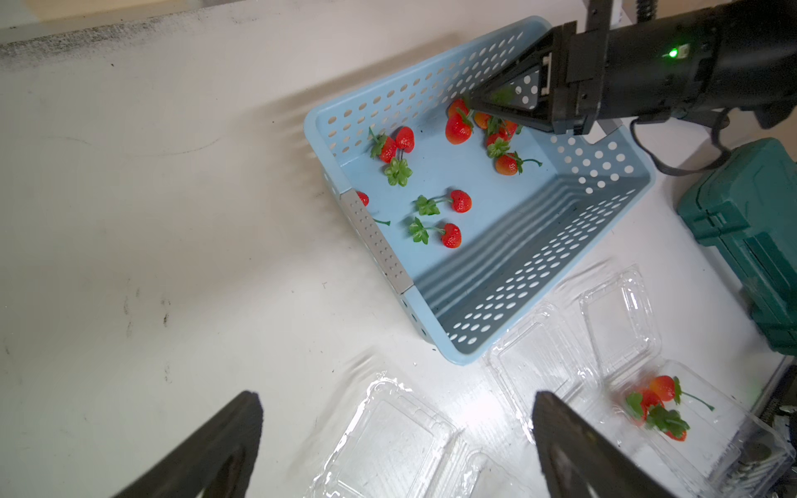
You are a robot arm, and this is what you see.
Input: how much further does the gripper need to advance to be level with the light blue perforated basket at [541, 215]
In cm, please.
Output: Something like 25.7cm.
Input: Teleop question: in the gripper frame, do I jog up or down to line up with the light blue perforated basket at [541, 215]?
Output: Shift down.
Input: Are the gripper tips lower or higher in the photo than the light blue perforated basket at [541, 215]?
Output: The gripper tips are lower in the photo.
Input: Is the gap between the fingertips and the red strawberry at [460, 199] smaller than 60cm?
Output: Yes
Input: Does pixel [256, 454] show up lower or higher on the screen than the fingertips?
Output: Pixel [256, 454] is lower in the image.
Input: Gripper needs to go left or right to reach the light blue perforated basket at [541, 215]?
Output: Going by the photo, right.
